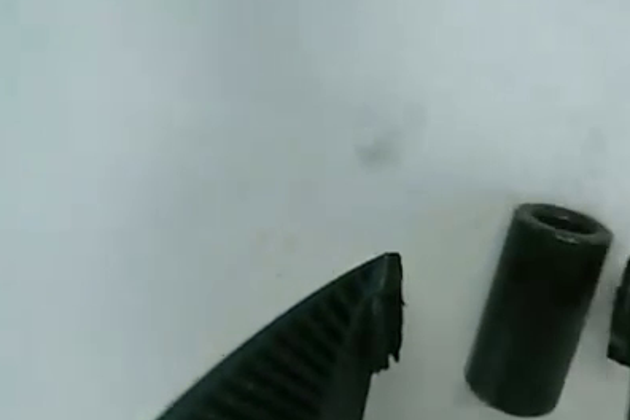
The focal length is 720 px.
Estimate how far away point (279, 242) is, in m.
0.176
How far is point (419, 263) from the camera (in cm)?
16.0
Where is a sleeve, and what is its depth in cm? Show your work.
Position in the image: (538, 306)
Endpoints: (501, 411), (568, 209)
Span in pixels = sqrt((568 - 501)**2 + (411 - 209)**2) = 213 px
True span ~ 4.3 cm
Distance from the camera = focal length * true span / span in pixels = 720 * 4.3 / 213 = 14.5 cm
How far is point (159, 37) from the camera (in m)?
0.184
